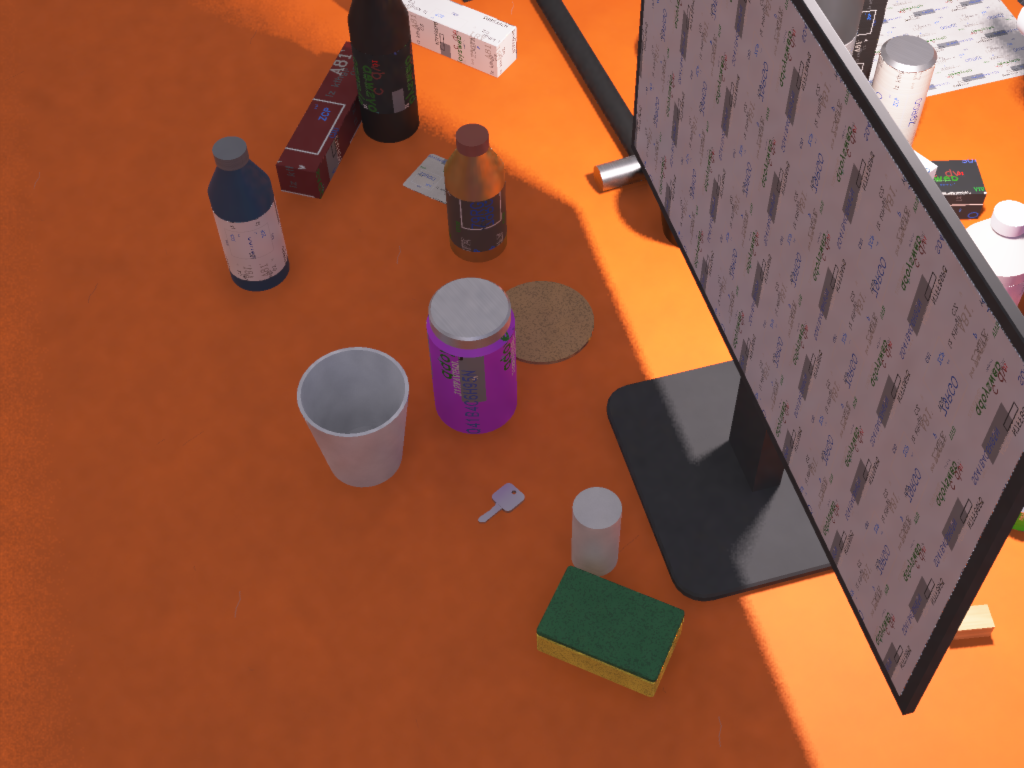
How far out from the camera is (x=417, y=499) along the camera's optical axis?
1.145 m

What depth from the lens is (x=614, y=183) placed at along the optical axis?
1346mm

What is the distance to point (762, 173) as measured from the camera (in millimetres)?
912

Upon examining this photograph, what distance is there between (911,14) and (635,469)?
0.703 metres

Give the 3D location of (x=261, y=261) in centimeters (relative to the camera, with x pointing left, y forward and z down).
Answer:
(23.4, 125.8, -11.4)

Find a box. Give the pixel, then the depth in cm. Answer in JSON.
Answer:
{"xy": [463, 34], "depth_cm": 144.8}

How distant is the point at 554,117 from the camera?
1.427 meters

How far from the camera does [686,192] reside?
1086 millimetres

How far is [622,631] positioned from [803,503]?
0.170 metres

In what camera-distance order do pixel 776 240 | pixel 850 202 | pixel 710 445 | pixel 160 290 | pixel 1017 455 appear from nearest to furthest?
pixel 1017 455 < pixel 850 202 < pixel 776 240 < pixel 710 445 < pixel 160 290

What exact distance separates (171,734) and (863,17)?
917mm

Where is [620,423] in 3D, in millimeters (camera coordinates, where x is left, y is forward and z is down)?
(-95, 1176, 34)

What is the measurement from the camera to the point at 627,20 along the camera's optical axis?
59.90 inches

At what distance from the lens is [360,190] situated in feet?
4.488

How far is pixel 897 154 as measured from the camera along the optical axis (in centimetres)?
71.4

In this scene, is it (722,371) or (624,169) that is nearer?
(722,371)

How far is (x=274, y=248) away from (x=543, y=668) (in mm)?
475

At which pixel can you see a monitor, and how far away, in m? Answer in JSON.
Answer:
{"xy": [819, 339], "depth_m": 0.880}

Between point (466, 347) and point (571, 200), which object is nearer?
point (466, 347)
